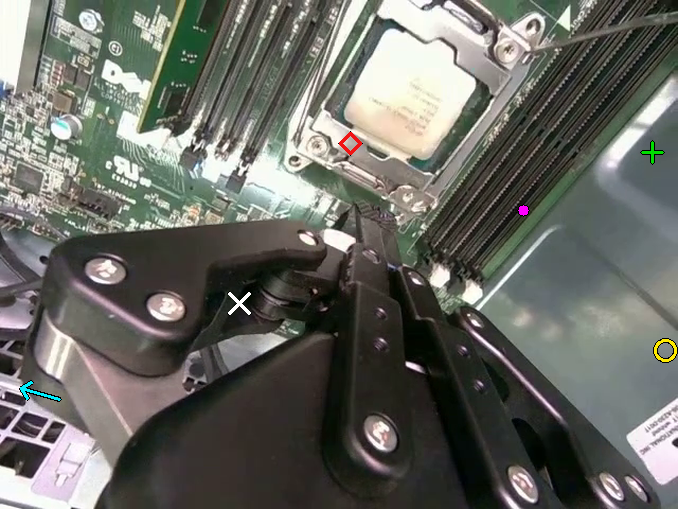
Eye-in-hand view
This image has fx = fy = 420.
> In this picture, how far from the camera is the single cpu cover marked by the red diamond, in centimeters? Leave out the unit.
17.7
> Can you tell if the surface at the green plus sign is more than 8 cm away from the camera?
yes
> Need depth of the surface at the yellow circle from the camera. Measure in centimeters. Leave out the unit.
13.2
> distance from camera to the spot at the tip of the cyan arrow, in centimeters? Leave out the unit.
20.7
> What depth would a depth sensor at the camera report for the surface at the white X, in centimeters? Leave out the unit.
10.7
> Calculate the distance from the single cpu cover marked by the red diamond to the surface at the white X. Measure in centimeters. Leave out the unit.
9.7
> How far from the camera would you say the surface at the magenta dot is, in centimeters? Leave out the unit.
20.0
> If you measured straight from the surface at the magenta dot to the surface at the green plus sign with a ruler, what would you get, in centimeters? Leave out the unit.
5.4
